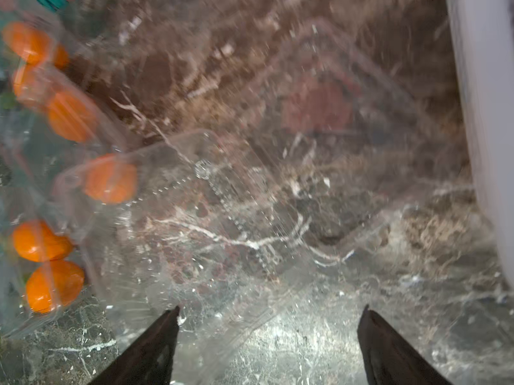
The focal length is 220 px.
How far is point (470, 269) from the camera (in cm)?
16.7
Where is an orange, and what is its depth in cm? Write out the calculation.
Pixel: (57, 279)
Edge pixels: (46, 262), (62, 305)
Apparent size = sqrt((62 - 46)^2 + (305 - 262)^2) = 46 px
Actual size: about 5.5 cm
Distance = focal length * actual size / apparent size = 220 * 5.5 / 46 = 26.3 cm
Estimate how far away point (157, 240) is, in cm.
27.7
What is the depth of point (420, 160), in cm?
17.9
